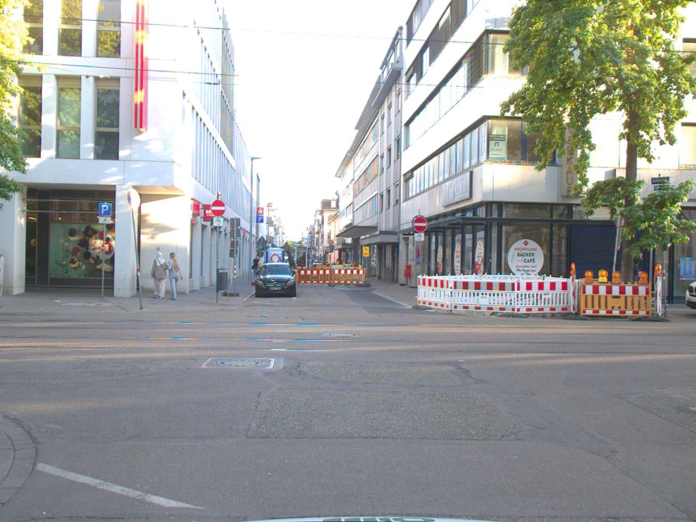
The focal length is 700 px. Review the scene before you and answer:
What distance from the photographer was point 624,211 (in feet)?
71.3

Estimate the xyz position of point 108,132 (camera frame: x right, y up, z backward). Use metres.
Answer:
(-8.59, 4.40, -25.03)

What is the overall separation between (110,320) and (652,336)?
13274mm

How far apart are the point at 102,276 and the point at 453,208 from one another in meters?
15.1

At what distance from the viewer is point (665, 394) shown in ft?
28.4

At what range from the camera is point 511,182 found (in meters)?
26.3

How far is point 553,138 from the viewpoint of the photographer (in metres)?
22.4

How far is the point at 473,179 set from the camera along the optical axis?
27717 millimetres

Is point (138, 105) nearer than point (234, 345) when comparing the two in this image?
No

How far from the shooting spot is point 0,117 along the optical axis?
21642 mm

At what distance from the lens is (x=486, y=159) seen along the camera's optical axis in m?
26.6

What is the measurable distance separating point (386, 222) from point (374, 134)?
12.1 metres

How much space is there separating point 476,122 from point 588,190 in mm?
4871

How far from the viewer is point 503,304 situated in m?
24.5

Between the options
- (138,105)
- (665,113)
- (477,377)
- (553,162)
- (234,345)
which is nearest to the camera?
(477,377)

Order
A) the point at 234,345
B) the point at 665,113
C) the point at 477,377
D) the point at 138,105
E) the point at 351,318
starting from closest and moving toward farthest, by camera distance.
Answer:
the point at 477,377 → the point at 234,345 → the point at 351,318 → the point at 665,113 → the point at 138,105

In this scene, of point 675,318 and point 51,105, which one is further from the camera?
point 51,105

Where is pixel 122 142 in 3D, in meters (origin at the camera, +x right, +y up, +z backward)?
(-8.01, 4.02, -24.86)

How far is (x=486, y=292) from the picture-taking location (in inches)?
871

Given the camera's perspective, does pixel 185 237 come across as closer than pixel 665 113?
No

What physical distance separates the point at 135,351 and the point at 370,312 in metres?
11.7

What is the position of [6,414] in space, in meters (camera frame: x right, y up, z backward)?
(-3.42, -1.47, -7.02)

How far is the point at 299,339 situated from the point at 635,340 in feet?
23.1
